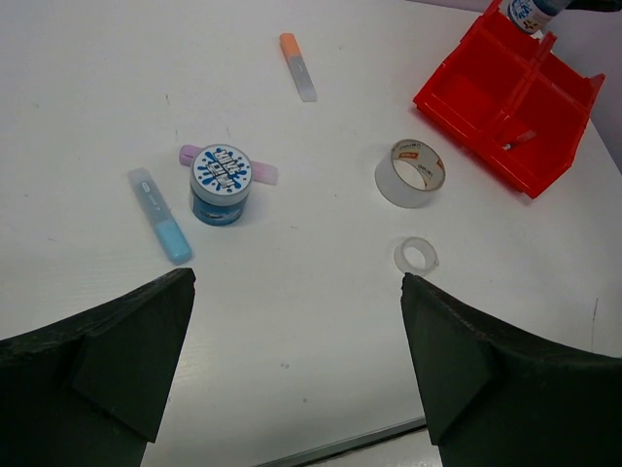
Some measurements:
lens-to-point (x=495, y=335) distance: 8.5cm.
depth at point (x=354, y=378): 41.5cm.
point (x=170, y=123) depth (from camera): 47.1cm.
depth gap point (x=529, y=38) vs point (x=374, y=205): 14.4cm.
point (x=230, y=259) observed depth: 42.6cm.
